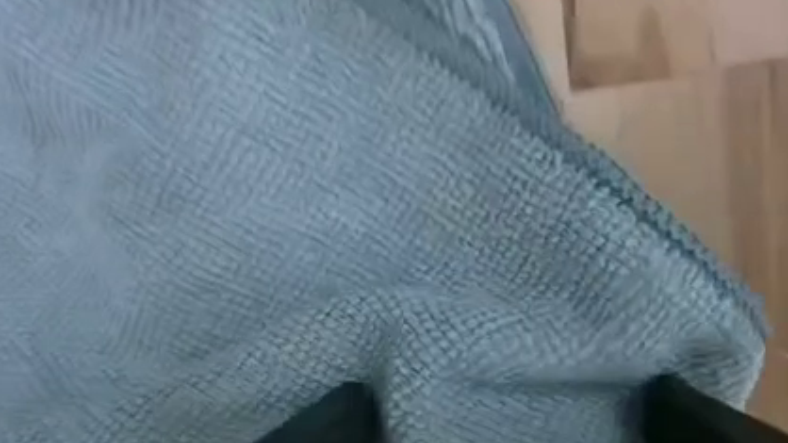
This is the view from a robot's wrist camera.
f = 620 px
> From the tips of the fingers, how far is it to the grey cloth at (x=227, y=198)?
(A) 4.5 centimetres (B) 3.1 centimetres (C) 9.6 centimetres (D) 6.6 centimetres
(D)
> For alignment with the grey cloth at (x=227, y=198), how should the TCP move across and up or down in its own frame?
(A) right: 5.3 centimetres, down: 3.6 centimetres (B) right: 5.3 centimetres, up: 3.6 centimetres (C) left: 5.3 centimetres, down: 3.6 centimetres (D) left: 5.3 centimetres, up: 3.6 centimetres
(D)
